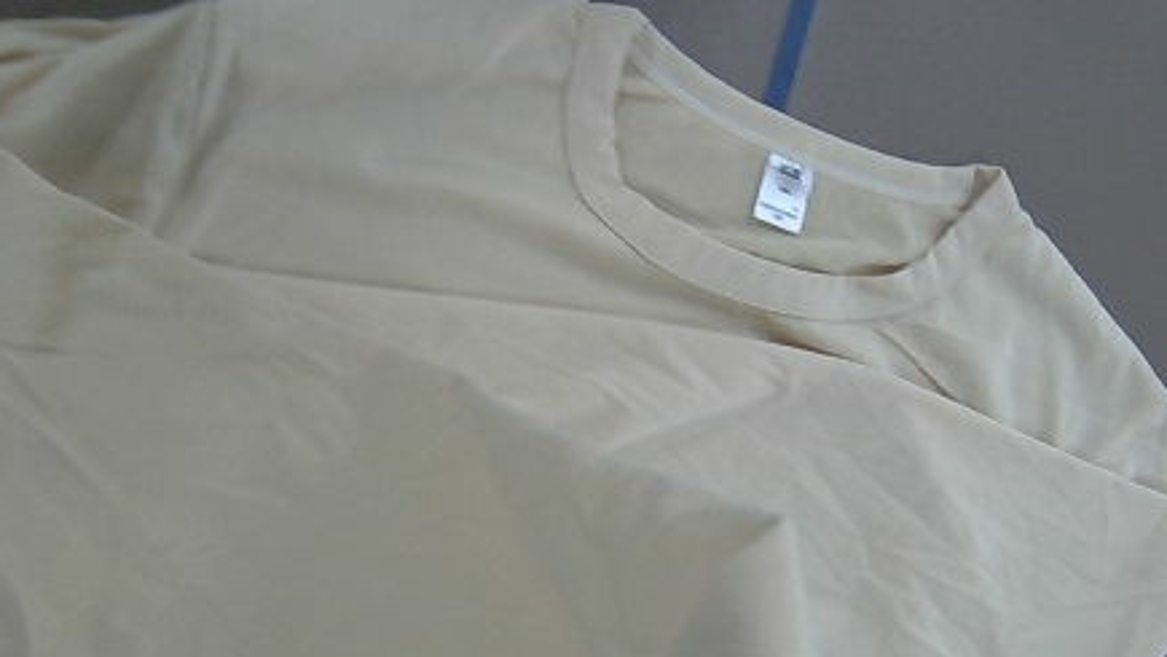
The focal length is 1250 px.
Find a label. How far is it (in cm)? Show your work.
Position in the image: (787, 186)
Opposite edges: (776, 226), (792, 161)
Size in the image = sqrt((792 - 776)^2 + (226 - 161)^2) = 67 px
Physical size ≈ 2.5 cm
Distance = focal length * physical size / size in the image = 1250 * 2.5 / 67 = 46.6 cm
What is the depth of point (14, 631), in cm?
29.5
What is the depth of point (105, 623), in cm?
29.4
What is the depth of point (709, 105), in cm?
45.5
